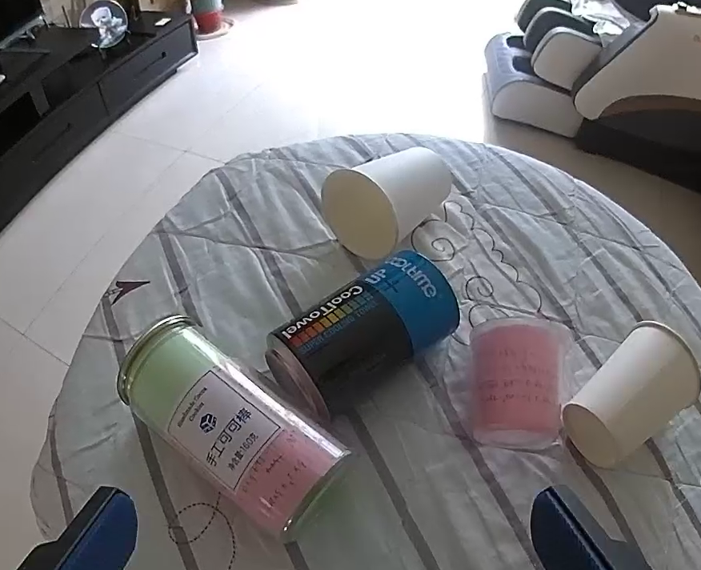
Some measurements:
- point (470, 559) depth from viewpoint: 0.25 metres
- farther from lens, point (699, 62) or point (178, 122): point (178, 122)
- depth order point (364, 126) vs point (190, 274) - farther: point (364, 126)
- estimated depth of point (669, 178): 1.61 metres
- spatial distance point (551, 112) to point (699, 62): 0.59 metres
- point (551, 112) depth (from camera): 1.60 metres
